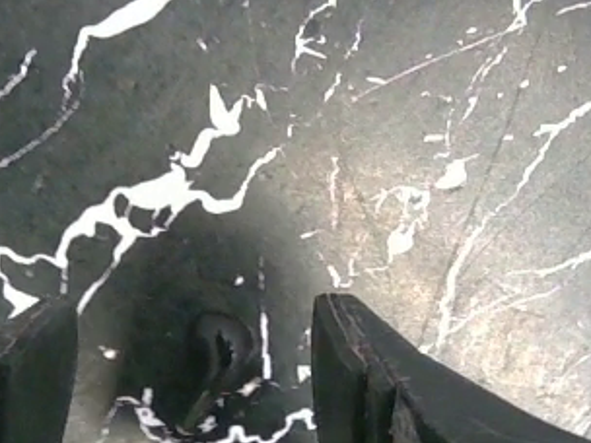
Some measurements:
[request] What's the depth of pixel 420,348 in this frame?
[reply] 20.4 cm
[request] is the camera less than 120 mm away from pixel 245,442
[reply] no
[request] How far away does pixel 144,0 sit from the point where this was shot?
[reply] 20.3 cm
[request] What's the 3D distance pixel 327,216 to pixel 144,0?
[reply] 7.6 cm
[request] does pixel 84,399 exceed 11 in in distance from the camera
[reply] no
